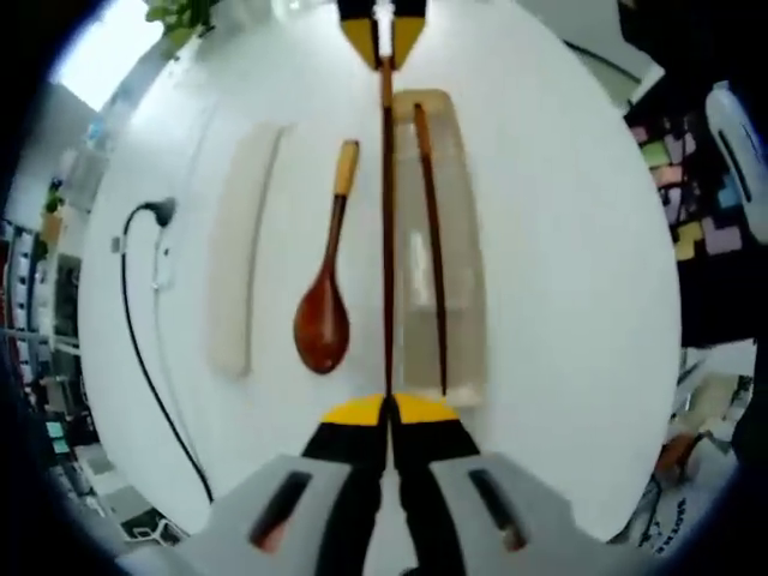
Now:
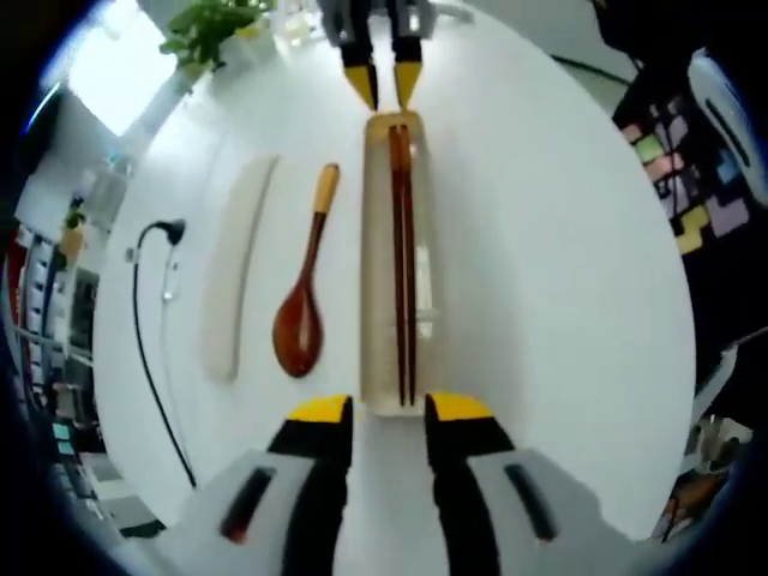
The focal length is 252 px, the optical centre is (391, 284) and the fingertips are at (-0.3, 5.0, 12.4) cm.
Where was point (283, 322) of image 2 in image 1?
[306, 315]
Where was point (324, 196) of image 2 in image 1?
[344, 176]
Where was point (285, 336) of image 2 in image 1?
[307, 331]
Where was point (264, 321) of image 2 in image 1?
[279, 313]
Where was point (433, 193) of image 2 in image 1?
[465, 179]
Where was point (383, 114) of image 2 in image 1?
[408, 89]
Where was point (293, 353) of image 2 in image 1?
[318, 348]
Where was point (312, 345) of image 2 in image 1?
[339, 339]
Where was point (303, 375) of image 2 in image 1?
[329, 371]
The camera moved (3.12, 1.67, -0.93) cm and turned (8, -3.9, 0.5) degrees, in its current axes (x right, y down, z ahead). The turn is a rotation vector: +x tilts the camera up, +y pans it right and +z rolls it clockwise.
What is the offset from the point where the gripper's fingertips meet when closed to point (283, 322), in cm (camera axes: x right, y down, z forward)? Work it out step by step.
Match in image 1: (306, 315)
Lens distortion: too large to triangulate
Depth ≈ 16.7 cm
Right of the camera ≈ -7.7 cm
Down from the camera ≈ 2.7 cm
From the fingertips = (right, down, depth) - fingertips = (-7.7, 2.7, 16.7) - (-0.3, 5.0, 12.4) = (-7.4, -2.3, 4.3) cm
Is that point where the fingertips would close? no
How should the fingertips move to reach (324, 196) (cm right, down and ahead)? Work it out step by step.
Match in image 1: (344, 176)
Lens distortion: small
Without the rotation = (344, 176) rotated by (-8, 3.9, -0.5) degrees = (363, 217)
Shift in x = 363 - 324 = 39 px
Pixels from centre = 363 - 391 = -28 px
Depth = (focal length * move right - pixels from centre * move ahead) / shift = (252 * 3.12 - (-28) * (-0.93)) / 39 = (786.24 - 26.04) / 39 = 760.2 / 39 = 19.5 cm
Right of the camera ≈ -5.5 cm
Down from the camera ≈ -7.4 cm
From the fingertips = (right, down, depth) - fingertips = (-5.5, -7.4, 19.5) - (-0.3, 5.0, 12.4) = (-5.2, -12.4, 7.1) cm
Is that point where the fingertips would close? no
